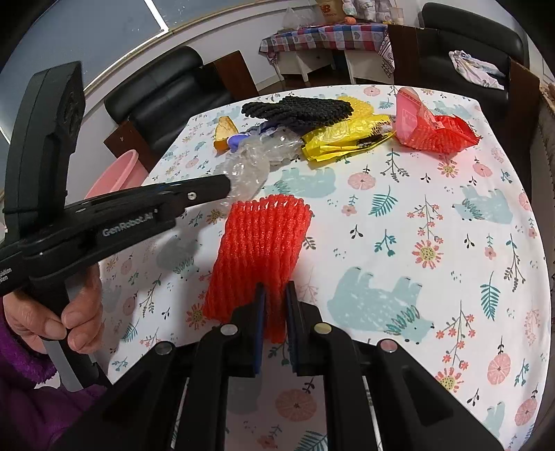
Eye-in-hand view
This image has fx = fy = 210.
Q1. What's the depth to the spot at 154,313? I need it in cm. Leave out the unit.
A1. 15.6

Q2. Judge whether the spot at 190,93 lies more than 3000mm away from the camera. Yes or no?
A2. No.

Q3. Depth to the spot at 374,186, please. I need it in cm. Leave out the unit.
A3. 15.4

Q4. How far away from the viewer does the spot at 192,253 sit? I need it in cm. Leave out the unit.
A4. 18.0

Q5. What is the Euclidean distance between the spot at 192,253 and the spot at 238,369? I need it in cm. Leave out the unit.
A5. 13.6

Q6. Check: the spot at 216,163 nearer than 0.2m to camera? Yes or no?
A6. No.

